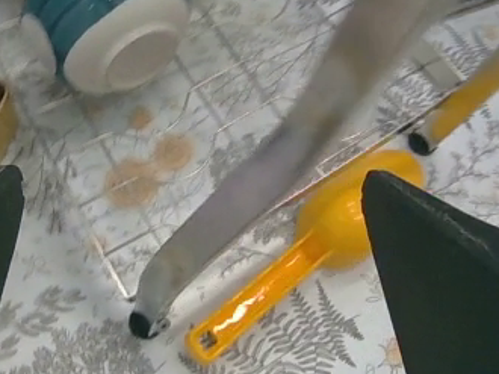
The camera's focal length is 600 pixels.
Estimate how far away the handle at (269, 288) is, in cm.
40.6
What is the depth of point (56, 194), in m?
0.434
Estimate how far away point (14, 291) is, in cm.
40.0
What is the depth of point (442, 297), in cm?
10.2
